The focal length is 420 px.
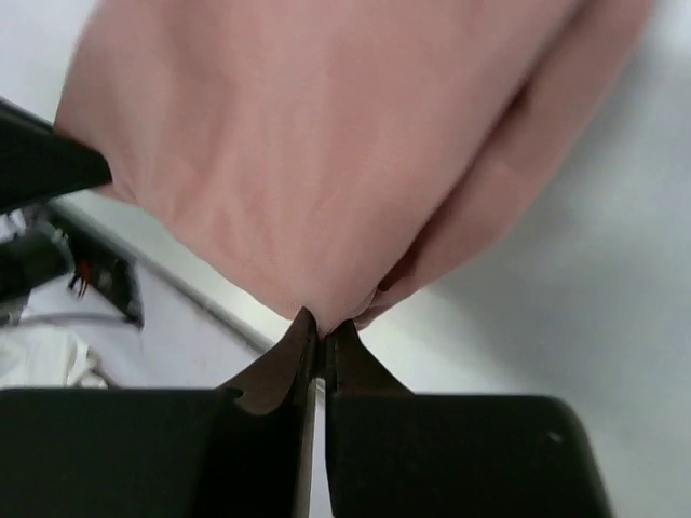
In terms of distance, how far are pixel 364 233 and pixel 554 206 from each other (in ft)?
0.302

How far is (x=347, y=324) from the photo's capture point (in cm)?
12.0

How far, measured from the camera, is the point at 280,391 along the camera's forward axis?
74 millimetres

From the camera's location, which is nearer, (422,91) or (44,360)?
(422,91)

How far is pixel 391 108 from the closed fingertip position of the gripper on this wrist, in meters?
0.076

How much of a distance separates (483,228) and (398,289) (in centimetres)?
4.3

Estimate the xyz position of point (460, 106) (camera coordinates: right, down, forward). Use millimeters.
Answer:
(39, -54, 143)

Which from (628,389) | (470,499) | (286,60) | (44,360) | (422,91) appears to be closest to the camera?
(470,499)

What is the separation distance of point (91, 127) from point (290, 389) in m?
0.179

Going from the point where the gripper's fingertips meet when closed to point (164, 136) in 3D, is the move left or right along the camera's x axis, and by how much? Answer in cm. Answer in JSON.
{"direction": "left", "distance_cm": 7.3}

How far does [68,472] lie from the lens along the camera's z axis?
1.18 inches

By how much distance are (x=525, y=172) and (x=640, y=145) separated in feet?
0.137

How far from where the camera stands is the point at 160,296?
419mm

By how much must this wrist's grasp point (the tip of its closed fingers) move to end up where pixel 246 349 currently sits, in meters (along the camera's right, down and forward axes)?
(-0.080, 0.056, 0.218)

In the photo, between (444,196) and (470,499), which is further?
(444,196)

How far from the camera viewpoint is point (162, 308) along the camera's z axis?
429 millimetres

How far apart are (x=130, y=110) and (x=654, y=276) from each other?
23.3cm

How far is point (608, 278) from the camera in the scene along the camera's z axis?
18.1 centimetres

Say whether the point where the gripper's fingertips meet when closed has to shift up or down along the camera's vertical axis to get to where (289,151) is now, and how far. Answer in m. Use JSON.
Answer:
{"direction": "up", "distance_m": 0.062}

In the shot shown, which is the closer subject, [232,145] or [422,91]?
[422,91]

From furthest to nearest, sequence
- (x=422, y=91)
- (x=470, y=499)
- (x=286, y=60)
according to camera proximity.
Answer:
(x=286, y=60), (x=422, y=91), (x=470, y=499)

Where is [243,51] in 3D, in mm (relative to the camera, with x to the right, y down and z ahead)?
(-43, -90, 175)

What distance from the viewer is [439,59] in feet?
0.466

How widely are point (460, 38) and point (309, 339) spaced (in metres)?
0.109

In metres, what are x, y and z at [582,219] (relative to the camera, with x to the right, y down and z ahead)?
(0.099, -0.019, 0.176)

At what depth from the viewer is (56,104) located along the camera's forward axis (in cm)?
37.3

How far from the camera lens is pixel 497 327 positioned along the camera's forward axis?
224mm
